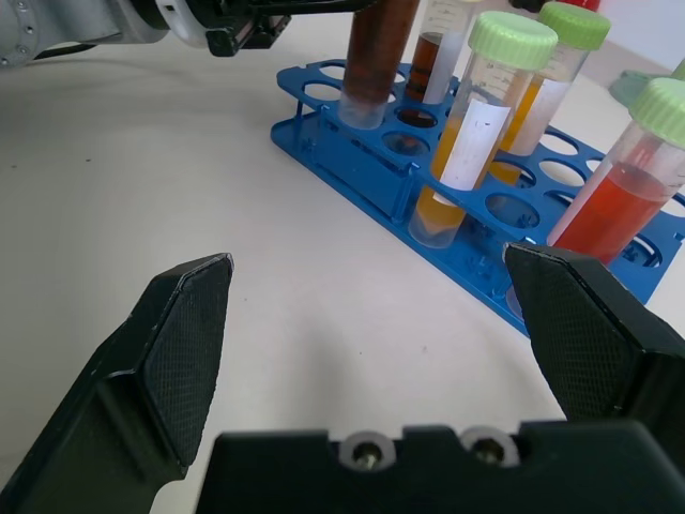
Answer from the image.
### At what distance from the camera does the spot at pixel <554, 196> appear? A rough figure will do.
23 centimeters

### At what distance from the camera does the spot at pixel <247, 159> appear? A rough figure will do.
28 centimeters

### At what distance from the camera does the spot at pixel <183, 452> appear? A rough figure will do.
7 centimeters

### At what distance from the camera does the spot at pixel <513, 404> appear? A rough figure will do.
19 centimeters

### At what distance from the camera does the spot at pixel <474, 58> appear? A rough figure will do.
18 centimeters

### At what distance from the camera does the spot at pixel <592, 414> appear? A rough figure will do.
7 centimeters

